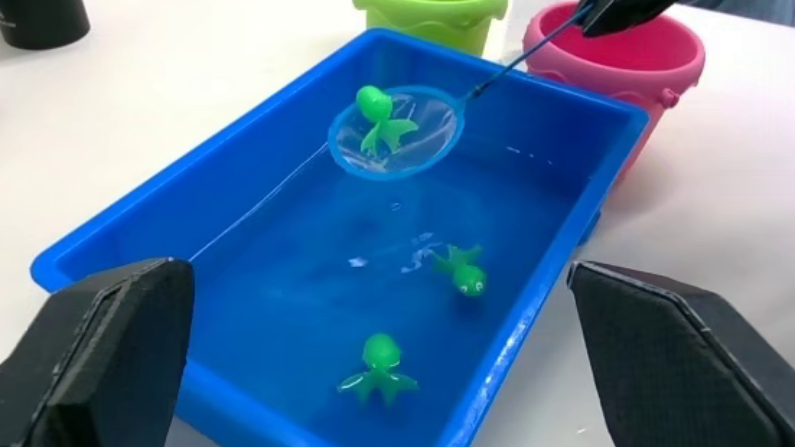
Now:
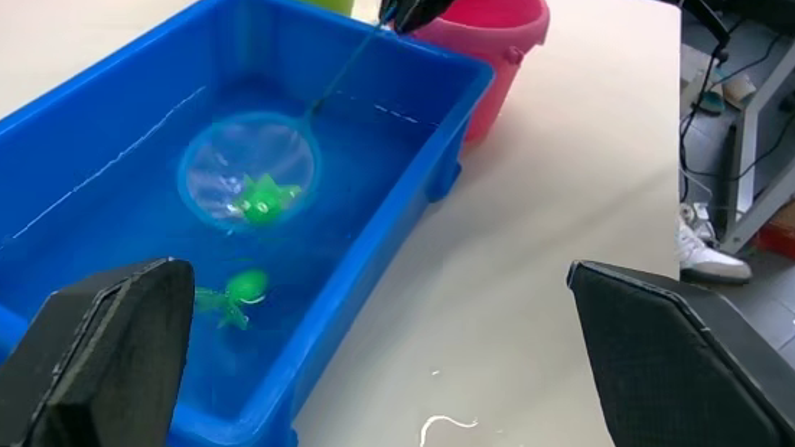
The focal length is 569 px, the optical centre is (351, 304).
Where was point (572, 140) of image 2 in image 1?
[720, 184]
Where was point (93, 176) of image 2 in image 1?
[240, 218]
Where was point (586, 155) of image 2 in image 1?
[738, 199]
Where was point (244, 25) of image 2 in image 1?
[382, 70]
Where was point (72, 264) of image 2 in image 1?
[221, 303]
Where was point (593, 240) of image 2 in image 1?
[752, 293]
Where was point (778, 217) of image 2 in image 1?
out of view
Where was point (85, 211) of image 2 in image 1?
[232, 251]
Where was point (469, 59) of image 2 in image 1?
[620, 103]
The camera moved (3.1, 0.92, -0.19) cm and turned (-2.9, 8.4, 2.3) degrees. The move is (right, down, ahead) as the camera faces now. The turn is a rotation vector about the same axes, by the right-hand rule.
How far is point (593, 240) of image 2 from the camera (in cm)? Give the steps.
Match in image 1: (752, 293)
Lens distortion: too large to triangulate
Estimated depth: about 36.5 cm
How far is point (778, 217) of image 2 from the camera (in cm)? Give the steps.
Match in image 1: out of view, so can't triangulate
Estimated depth: about 132.8 cm
